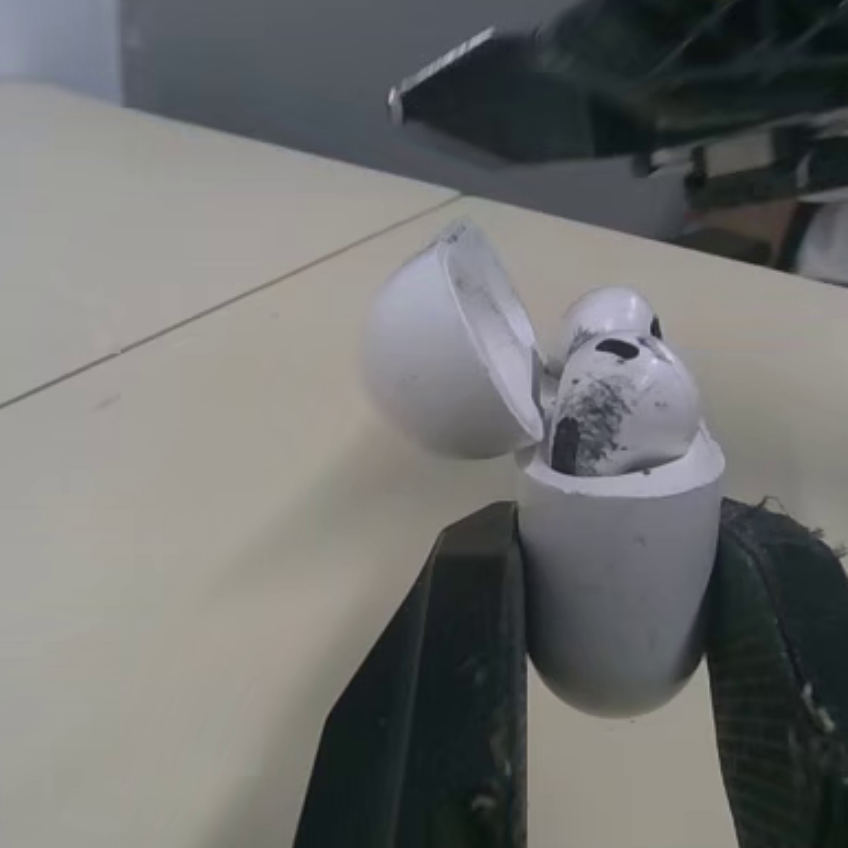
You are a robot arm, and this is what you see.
Question: Find the true width of the earbud at (627, 398). [cm] Answer in a sentence.
Answer: Edge to edge, the earbud at (627, 398) spans 1.3 cm.

Question: Estimate how far from the lens the earbud at (627, 398) is. [cm] Answer in a sentence.
Answer: The earbud at (627, 398) sits 7.9 cm from the camera.

